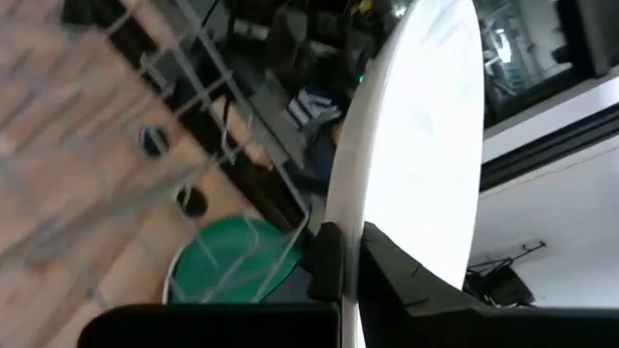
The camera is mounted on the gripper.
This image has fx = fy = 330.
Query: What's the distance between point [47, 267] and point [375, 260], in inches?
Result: 12.8 inches
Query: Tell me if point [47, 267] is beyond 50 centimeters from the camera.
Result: no
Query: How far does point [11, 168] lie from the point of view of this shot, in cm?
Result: 29.3 centimeters
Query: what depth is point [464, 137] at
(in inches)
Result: 8.2 inches
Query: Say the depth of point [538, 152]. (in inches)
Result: 19.3 inches
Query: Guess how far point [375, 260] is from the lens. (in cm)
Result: 7.4 centimeters
